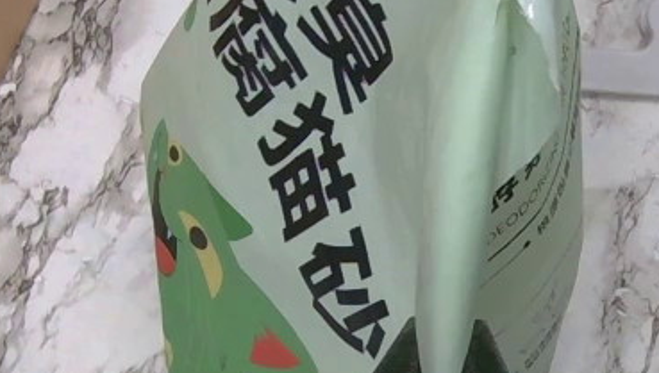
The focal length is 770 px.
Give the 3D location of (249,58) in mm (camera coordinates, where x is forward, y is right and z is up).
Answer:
(179, -17, 28)

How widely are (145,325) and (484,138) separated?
0.286 m

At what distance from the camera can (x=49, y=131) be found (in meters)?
0.393

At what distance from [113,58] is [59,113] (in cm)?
3.6

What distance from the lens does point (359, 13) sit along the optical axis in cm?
14.4

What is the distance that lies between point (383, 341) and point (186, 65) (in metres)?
0.091

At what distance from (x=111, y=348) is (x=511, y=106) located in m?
0.297

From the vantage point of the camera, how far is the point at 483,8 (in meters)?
0.108

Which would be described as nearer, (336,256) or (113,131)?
(336,256)

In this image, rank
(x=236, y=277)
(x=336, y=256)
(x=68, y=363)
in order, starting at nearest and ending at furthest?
(x=336, y=256) → (x=236, y=277) → (x=68, y=363)

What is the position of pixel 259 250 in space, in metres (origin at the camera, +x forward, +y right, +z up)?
(0.192, -0.016, -0.016)

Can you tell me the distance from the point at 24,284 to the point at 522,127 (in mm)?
319

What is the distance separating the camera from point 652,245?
32.8cm

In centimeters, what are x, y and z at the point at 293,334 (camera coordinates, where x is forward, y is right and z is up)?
(18.8, -0.8, -3.5)

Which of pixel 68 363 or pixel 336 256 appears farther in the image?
pixel 68 363

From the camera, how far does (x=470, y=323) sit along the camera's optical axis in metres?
0.114

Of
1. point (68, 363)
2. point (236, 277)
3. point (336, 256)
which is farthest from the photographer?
point (68, 363)

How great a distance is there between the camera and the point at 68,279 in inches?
14.87

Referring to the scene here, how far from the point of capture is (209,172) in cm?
20.5

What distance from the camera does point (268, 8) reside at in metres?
0.168

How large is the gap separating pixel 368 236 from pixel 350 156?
0.053 feet

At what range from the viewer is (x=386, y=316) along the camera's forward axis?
0.512ft
